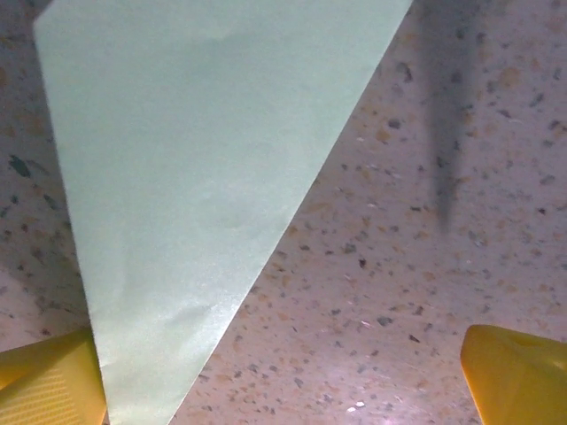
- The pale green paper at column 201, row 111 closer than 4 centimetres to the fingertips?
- No
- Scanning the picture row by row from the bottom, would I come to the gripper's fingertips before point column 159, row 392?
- No
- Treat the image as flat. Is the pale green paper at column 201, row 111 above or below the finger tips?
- Above
